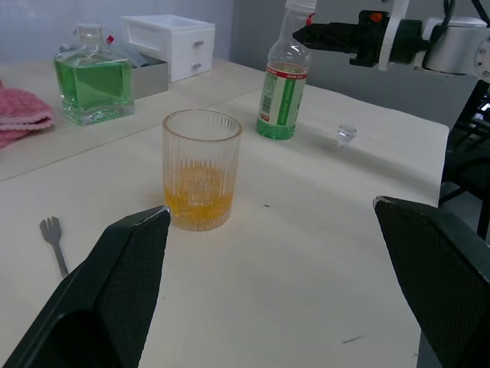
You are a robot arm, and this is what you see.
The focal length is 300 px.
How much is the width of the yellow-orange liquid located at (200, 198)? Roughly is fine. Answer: Best guess: 6 centimeters.
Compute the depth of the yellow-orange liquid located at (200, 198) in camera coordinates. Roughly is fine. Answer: That's 28 centimeters.
